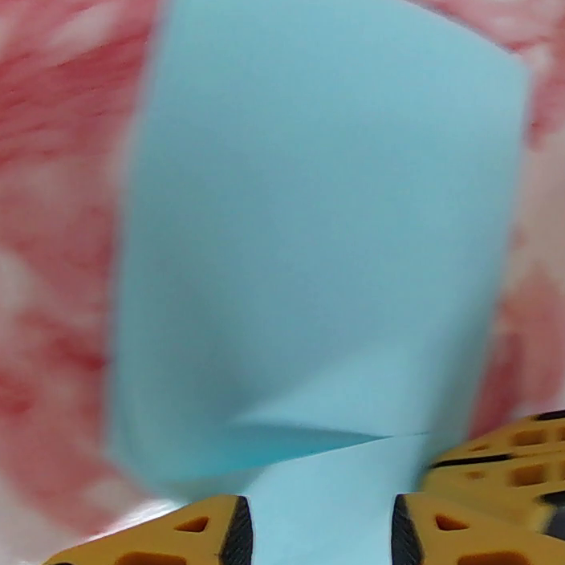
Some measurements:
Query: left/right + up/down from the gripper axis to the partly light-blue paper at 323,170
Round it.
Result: 1 cm to the right, 5 cm up
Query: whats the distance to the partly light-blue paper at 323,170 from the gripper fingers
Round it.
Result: around 7 cm
